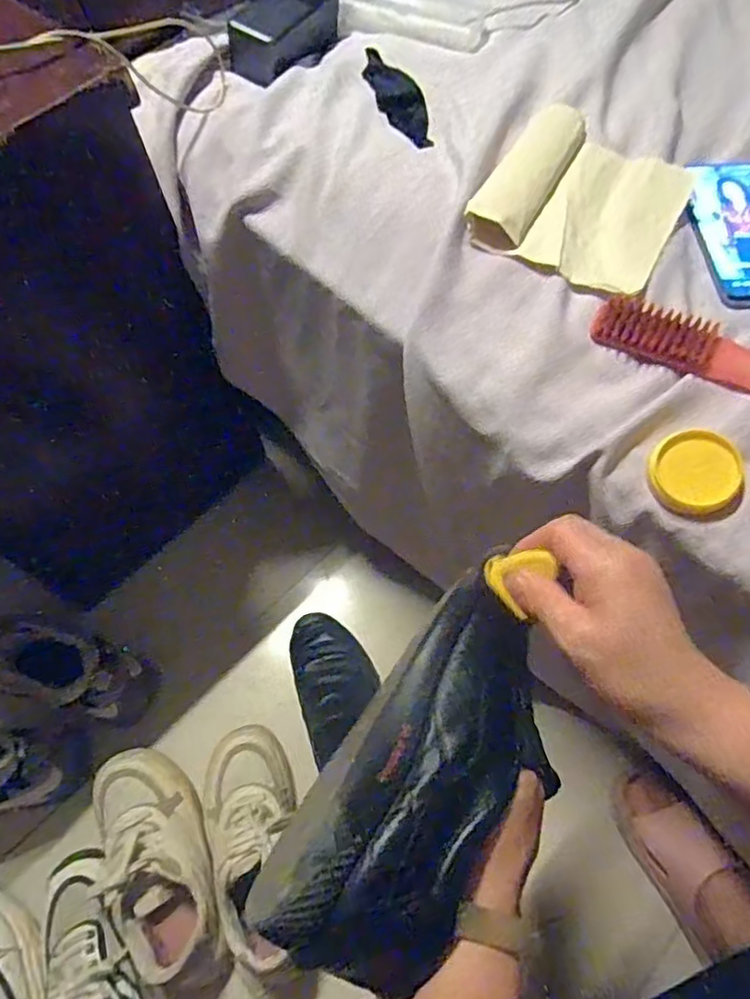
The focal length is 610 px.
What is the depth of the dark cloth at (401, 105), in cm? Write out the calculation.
Opposite edges: (366, 58), (433, 143)
Real size parallel to the image plane ~ 9.8 cm
Size in the image = sqrt((433 - 366)**2 + (143 - 58)**2) = 108 px
Distance from the camera = focal length * real size / size in the image = 610 * 9.8 / 108 = 55.4 cm
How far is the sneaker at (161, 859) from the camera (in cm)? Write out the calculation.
Opposite edges: (132, 750), (180, 998)
Real size parallel to the image plane ~ 27.8 cm
Size in the image = sqrt((180 - 132)**2 + (998 - 750)**2) = 253 px
Distance from the camera = focal length * real size / size in the image = 610 * 27.8 / 253 = 67.0 cm
